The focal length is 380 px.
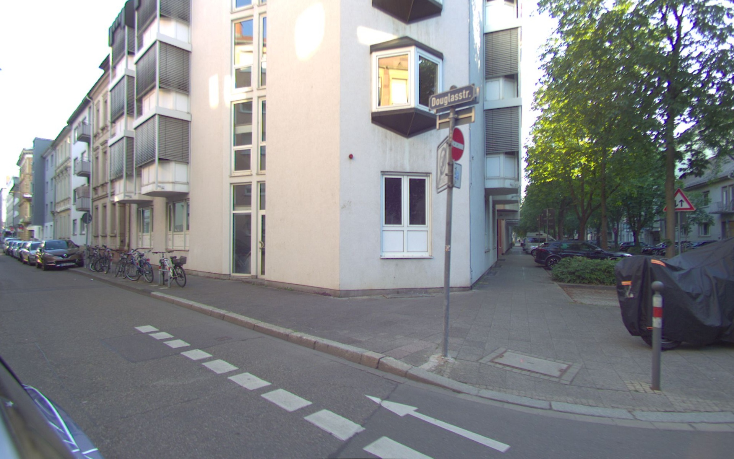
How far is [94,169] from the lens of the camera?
28718 mm

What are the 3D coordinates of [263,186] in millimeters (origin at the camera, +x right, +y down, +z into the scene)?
(-3443, -1433, 13471)

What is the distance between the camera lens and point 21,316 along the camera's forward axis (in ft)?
24.9

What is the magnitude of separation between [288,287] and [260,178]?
13.9 feet

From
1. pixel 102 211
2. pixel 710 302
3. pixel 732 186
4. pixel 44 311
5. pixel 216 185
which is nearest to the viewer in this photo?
pixel 710 302

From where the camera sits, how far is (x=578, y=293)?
1069 cm

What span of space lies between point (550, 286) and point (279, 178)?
28.4 ft

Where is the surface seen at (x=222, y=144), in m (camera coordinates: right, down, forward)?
(-4.96, -2.89, 13.63)

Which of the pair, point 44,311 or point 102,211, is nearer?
point 44,311

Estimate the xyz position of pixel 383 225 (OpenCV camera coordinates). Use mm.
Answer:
(544, -57, 9459)

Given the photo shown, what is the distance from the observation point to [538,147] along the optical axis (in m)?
28.4

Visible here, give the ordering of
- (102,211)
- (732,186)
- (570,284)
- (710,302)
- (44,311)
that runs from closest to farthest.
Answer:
(710,302), (44,311), (570,284), (102,211), (732,186)

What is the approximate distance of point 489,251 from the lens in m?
15.7

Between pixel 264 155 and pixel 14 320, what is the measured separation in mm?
6850

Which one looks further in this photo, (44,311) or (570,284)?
(570,284)

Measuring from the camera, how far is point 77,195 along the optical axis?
1359 inches

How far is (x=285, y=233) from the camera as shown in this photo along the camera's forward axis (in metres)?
10.8

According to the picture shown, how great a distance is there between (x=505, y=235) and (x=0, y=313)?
3376cm

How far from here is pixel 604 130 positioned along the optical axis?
11.7 metres

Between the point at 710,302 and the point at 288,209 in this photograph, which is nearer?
the point at 710,302

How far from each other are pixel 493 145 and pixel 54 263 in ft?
73.1

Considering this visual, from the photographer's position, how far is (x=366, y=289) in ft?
30.4

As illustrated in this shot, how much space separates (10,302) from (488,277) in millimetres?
14015
